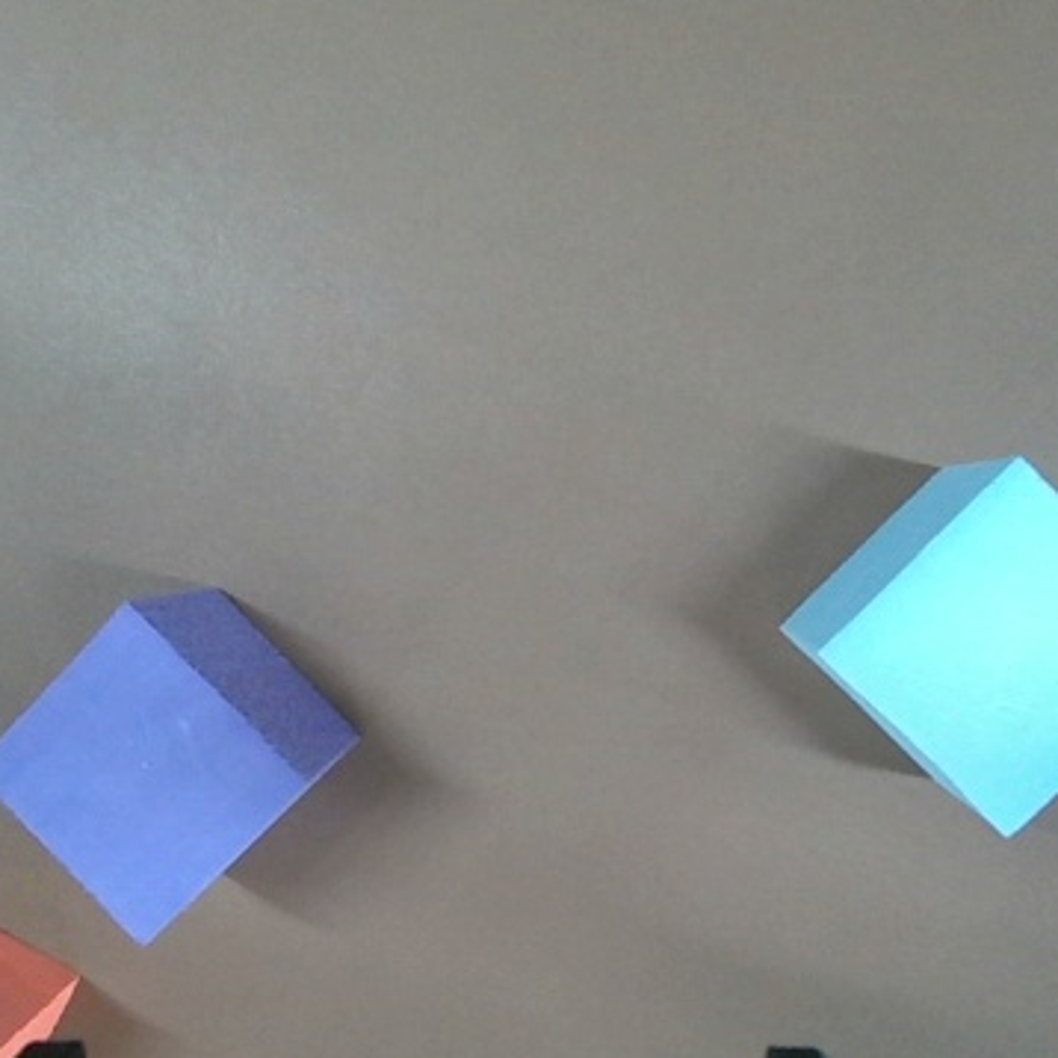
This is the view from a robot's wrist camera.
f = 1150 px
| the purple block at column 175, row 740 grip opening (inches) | 3.0 |
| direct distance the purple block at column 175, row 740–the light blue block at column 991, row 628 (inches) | 7.3 |
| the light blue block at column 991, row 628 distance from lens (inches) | 9.7 |
